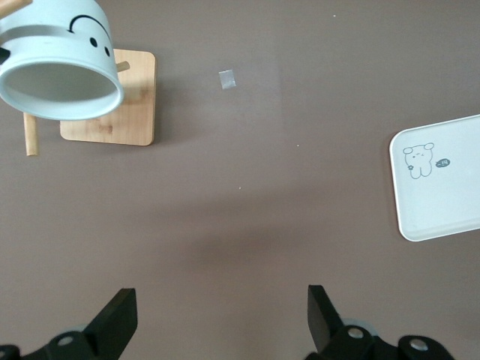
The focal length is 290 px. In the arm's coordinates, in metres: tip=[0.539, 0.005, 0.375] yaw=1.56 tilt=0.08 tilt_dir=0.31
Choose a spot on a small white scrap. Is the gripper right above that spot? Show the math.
Small white scrap: at (227, 79)
Where the gripper would land: (231, 182)
Gap right in the image ≈ -0.001 m
Gap up in the image ≈ 0.186 m
Image right, in the arm's axes = (cos(yaw), sin(yaw)) = (cos(1.56), sin(1.56)) = (0.011, 1.000)
Image up, in the arm's axes = (-sin(yaw), cos(yaw)) = (-1.000, 0.011)
Move = gap right × image right + gap up × image up = -0.001 × (0.011, 1.000) + 0.186 × (-1.000, 0.011) = (-0.186, 0.001) m
New position = tip + move = (0.539, 0.005) + (-0.186, 0.001) = (0.353, 0.006) m
Distance to move = √((-0.186)² + 0.001²) = 0.186 m
Lined up (within 0.02 m)? 0.186 ≥ 0.02, so no
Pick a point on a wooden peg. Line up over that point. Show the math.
Wooden peg: at (28, 119)
Where the gripper would land: (231, 182)
Gap right in the image ≈ -0.196 m
Gap up in the image ≈ 0.107 m
Image right, in the arm's axes = (cos(yaw), sin(yaw)) = (cos(1.56), sin(1.56)) = (0.011, 1.000)
Image up, in the arm's axes = (-sin(yaw), cos(yaw)) = (-1.000, 0.011)
Move = gap right × image right + gap up × image up = -0.196 × (0.011, 1.000) + 0.107 × (-1.000, 0.011) = (-0.109, -0.195) m
New position = tip + move = (0.539, 0.005) + (-0.109, -0.195) = (0.430, -0.190) m
Distance to move = √((-0.109)² + (-0.195)²) = 0.223 m
Already lined up (within 0.02 m)? 0.223 ≥ 0.02, so no
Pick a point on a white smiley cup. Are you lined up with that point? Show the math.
White smiley cup: at (58, 75)
Where the gripper would land: (231, 182)
Gap right in the image ≈ -0.164 m
Gap up in the image ≈ 0.149 m
Image right, in the arm's axes = (cos(yaw), sin(yaw)) = (cos(1.56), sin(1.56)) = (0.011, 1.000)
Image up, in the arm's axes = (-sin(yaw), cos(yaw)) = (-1.000, 0.011)
Move = gap right × image right + gap up × image up = -0.164 × (0.011, 1.000) + 0.149 × (-1.000, 0.011) = (-0.151, -0.162) m
New position = tip + move = (0.539, 0.005) + (-0.151, -0.162) = (0.388, -0.157) m
Distance to move = √((-0.151)² + (-0.162)²) = 0.221 m
Lined up (within 0.02 m)? 0.221 ≥ 0.02, so no
